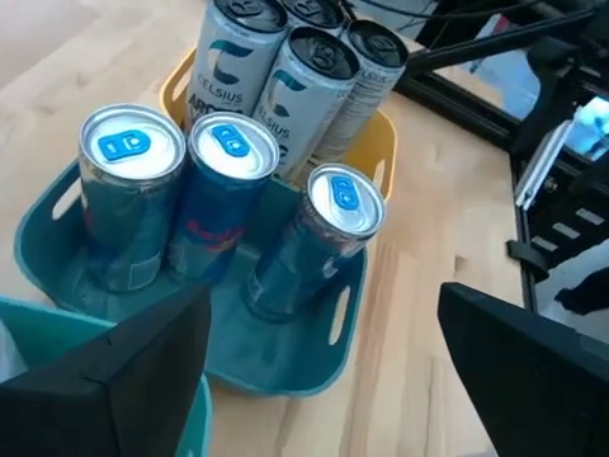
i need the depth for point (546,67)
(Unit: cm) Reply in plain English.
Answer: It's 39.7 cm away.
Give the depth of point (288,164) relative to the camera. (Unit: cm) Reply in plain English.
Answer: Estimated at 33.2 cm.
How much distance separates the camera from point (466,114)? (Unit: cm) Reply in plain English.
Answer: 62.1 cm from the camera.
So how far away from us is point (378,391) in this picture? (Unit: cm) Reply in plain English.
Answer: Approximately 33.7 cm.
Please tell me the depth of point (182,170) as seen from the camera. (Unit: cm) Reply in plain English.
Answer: Roughly 22.5 cm from the viewpoint.
